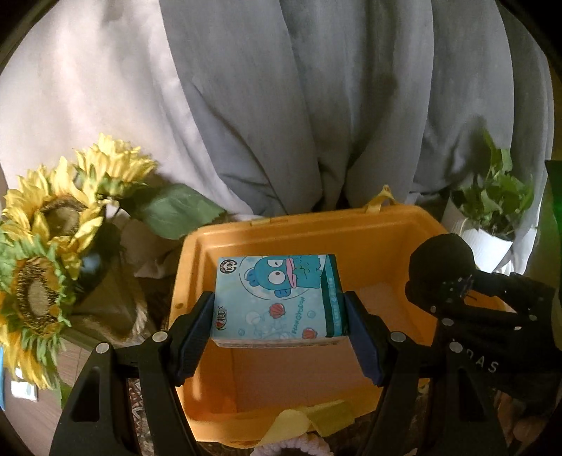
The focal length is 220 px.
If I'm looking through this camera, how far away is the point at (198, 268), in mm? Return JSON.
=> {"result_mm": 188}
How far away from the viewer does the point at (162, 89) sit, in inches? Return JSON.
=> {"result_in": 8.1}
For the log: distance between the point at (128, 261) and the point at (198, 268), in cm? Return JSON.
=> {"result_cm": 8.4}
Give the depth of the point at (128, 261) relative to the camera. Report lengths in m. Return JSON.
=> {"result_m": 0.187}
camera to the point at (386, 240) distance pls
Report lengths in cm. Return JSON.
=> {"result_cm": 25.5}
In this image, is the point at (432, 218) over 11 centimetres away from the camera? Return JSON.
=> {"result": true}
